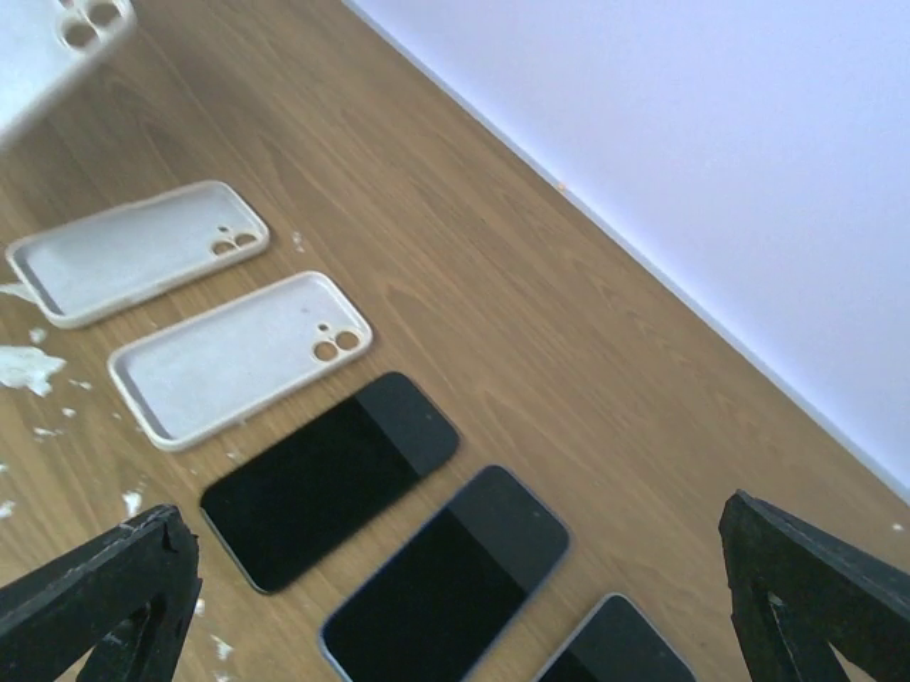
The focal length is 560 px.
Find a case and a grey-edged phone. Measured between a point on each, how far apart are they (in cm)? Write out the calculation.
Case: pixel (191, 380), depth ≈ 33.8 cm
Grey-edged phone: pixel (286, 507), depth ≈ 30.8 cm
Offset in the image plane ≈ 9.6 cm
Depth offset = 33.8 - 30.8 = 3.0 cm
Total distance = sqrt(offset in the image plane^2 + depth offset^2) = sqrt(9.6^2 + 3.0^2) = 10.1 cm
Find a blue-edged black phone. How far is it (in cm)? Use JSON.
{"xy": [614, 647], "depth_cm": 31.1}
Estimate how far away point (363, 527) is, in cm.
31.4
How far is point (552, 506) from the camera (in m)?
0.358
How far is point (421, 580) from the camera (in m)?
0.304
